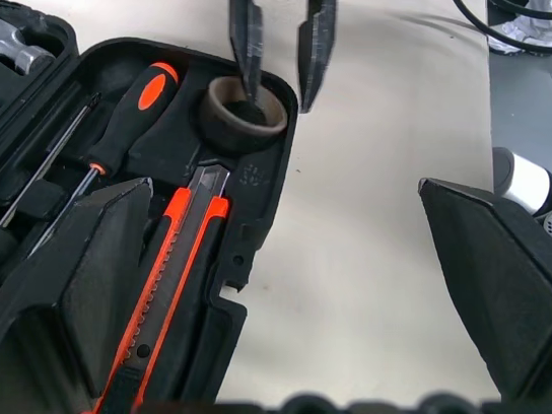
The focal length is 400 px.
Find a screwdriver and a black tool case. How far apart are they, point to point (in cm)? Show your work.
Screwdriver: pixel (147, 98), depth: about 23.2 cm
Black tool case: pixel (37, 348), depth: about 5.9 cm
Difference in the image plane: about 7.5 cm
Depth difference = 23.2 - 5.9 = 17.3 cm
Distance = sqrt(difference in the image plane^2 + depth difference^2) = sqrt(7.5^2 + 17.3^2) = 18.9 cm
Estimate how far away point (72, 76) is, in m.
0.234
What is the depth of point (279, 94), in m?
0.238
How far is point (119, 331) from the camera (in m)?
0.081
